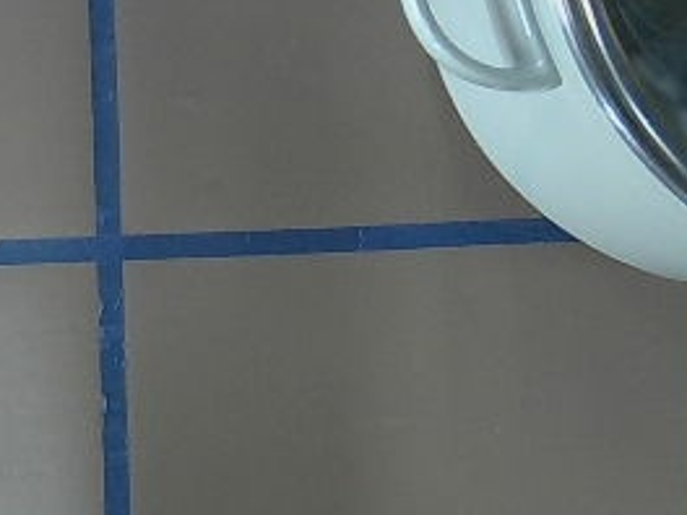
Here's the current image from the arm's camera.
Is the point at column 87, row 443 farther from the camera than the pot at column 558, row 162?
Yep
Of the two, the point at column 675, row 243 and the point at column 412, row 79, which one is farther back?
point at column 412, row 79
Give me the range from the camera to the point at column 441, row 360. [m] Number only.
0.483
Tell me the distance between the camera and the point at column 178, row 232. [m] Number only.
0.459
What distance separates the point at column 9, row 440 from the camera in m? Number only.
0.450
